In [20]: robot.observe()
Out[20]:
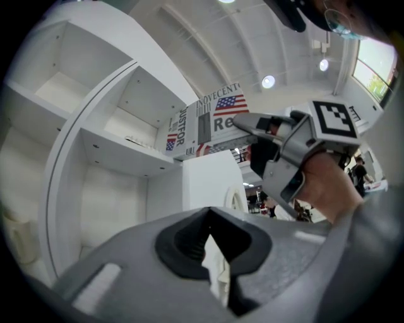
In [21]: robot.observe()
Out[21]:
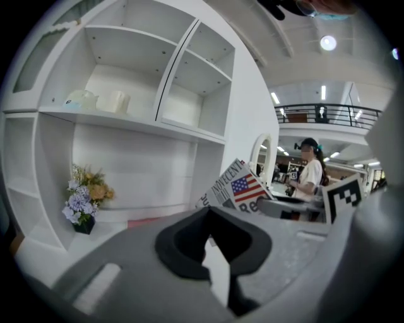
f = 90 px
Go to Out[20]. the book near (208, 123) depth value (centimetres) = 20.4
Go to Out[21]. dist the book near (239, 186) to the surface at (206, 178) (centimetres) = 28.7
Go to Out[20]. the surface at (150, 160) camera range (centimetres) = 22.8
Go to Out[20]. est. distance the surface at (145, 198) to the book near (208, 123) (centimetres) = 39.2
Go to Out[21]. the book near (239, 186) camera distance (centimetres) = 21.6
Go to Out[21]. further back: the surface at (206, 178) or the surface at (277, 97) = surface at (277, 97)
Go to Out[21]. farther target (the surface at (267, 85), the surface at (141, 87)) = surface at (267, 85)
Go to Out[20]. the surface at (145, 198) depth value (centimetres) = 35.2
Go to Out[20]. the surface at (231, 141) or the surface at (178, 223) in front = surface at (178, 223)
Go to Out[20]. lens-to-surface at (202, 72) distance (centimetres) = 260.2
